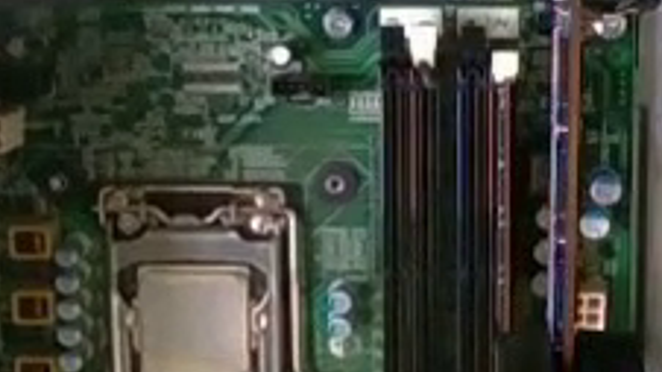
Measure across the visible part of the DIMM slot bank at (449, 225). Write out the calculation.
True size ≈ 3.3 cm
Opposite edges: (388, 225), (511, 225)
Size in the image = 511 - 388 = 123 px
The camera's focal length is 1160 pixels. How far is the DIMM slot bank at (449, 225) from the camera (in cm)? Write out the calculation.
Depth = focal length * true size / size in the image = 1160 * 3.3 / 123 = 31.1 cm
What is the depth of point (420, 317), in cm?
31.1
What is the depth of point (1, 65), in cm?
31.0
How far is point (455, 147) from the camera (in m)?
0.305
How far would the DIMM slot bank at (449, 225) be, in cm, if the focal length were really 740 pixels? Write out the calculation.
Depth = focal length * true size / size in the image = 740 * 3.3 / 123 = 19.9 cm
